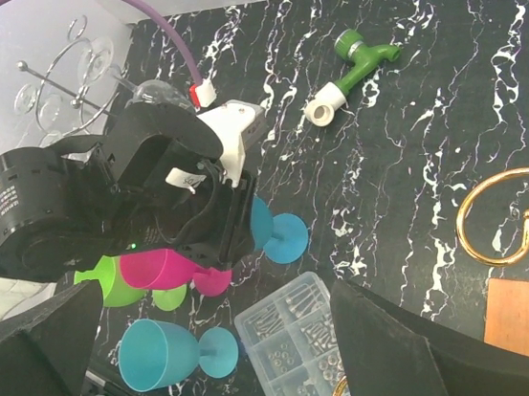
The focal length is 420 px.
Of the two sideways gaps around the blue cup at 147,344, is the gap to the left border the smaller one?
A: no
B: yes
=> B
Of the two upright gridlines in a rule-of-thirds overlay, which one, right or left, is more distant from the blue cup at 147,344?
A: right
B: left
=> A
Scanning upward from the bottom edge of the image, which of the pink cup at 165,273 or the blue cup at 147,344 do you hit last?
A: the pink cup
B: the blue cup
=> A
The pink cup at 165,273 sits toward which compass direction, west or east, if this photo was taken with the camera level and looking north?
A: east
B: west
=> B
